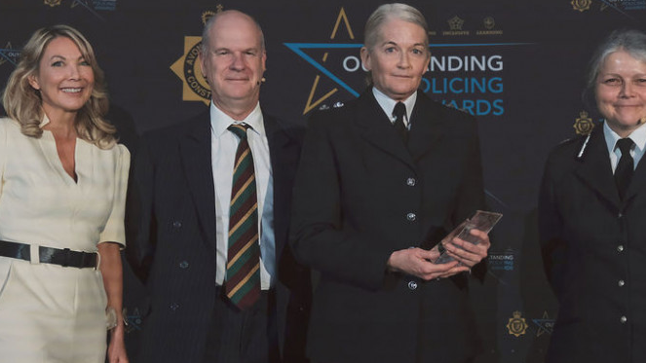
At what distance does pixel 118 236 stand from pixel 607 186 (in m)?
1.28

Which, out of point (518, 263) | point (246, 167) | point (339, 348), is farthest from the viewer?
point (518, 263)

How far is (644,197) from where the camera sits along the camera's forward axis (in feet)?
7.33

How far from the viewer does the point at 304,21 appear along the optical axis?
3.34 m

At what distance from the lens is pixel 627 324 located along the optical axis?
2.18 m

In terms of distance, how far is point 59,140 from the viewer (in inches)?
93.4

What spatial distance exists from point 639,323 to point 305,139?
3.01ft

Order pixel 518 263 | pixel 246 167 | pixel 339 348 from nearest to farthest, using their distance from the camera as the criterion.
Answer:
pixel 339 348, pixel 246 167, pixel 518 263

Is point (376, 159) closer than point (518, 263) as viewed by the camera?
Yes

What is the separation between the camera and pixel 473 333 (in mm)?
2114

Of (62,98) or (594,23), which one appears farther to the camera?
(594,23)

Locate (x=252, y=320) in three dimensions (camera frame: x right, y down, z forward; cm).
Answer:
(-18, 35, 229)

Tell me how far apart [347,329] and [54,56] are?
3.44 feet

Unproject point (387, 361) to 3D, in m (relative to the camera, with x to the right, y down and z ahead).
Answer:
(0.14, 0.40, 2.01)

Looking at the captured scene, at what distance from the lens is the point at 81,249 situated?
229cm

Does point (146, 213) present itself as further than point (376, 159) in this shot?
Yes

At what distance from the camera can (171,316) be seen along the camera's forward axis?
2.32 meters

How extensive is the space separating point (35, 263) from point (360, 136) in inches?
33.4

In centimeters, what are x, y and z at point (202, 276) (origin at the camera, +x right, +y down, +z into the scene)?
(-31, 24, 231)

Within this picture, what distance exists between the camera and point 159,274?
238 centimetres

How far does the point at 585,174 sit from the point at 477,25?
3.86 ft

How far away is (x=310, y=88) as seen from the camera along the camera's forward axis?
10.9ft

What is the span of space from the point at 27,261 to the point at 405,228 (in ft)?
3.03
